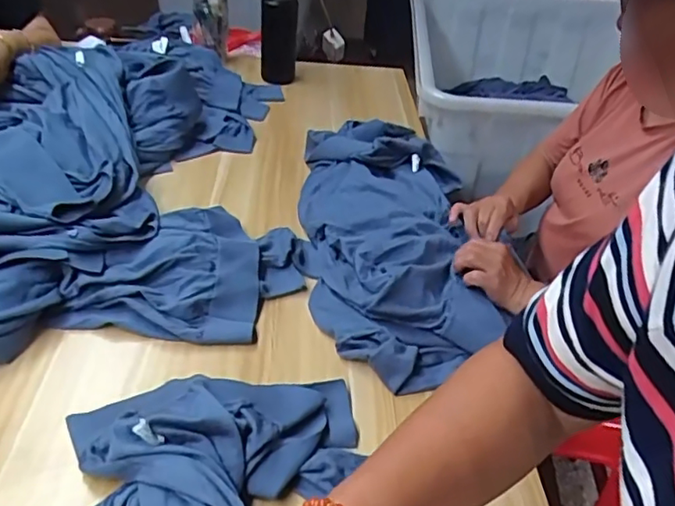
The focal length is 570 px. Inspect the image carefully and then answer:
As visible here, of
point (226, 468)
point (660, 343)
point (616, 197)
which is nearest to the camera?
point (660, 343)

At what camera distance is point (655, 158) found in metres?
0.75

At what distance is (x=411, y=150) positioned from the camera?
1.05 m

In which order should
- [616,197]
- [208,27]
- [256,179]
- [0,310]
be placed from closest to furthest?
1. [0,310]
2. [616,197]
3. [256,179]
4. [208,27]

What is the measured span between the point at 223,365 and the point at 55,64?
2.410 feet

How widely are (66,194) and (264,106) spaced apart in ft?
1.74

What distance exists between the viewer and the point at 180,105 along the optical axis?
3.378ft

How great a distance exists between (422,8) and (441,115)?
74.6 centimetres

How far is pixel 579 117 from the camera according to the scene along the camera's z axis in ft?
3.03

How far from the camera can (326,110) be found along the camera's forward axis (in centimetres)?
145.5

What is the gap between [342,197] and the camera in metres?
0.93

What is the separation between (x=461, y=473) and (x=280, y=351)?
41.1 centimetres

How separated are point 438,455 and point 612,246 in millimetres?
148

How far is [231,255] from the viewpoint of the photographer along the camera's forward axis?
0.78 metres

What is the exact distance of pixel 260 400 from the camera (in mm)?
599

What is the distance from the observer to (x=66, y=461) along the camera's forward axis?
579 millimetres

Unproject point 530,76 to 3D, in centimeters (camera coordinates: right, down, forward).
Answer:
(65.3, -59.8, 194.1)

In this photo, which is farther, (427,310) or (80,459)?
(427,310)

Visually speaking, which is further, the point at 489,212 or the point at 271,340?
the point at 489,212

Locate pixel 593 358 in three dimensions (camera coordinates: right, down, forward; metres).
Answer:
(0.137, 0.056, 0.308)

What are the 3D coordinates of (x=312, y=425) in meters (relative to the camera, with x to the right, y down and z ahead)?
(-0.026, 0.183, 0.612)

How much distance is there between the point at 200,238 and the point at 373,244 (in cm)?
23.9

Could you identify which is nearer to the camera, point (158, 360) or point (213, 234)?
point (158, 360)
